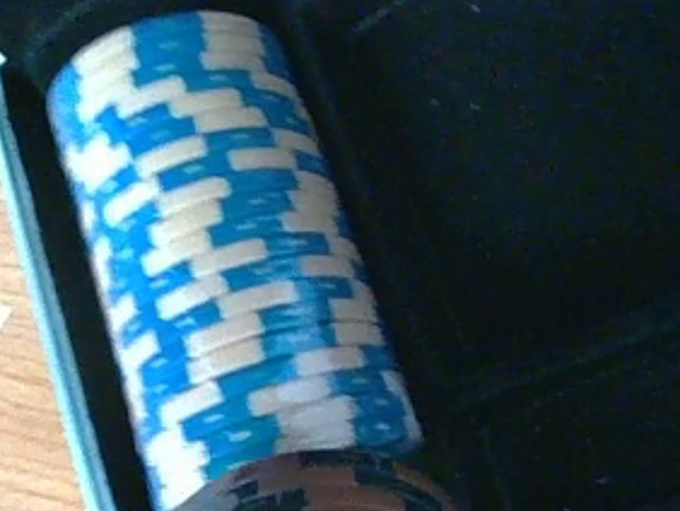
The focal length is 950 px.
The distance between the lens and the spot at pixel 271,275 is 0.126 m.
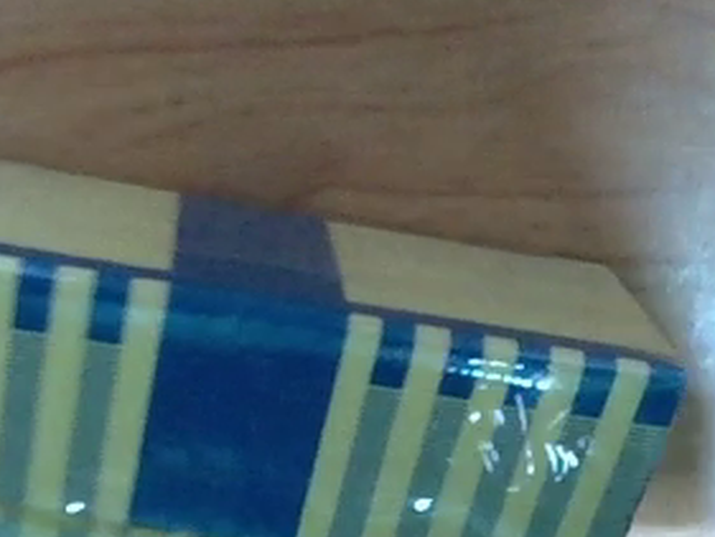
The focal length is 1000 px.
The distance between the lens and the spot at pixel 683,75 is 0.087 m.
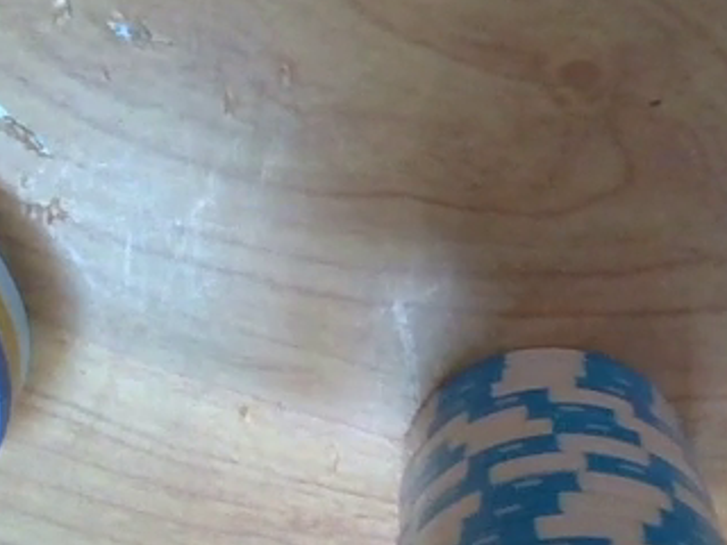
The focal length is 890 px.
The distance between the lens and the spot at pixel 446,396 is 0.116 m.
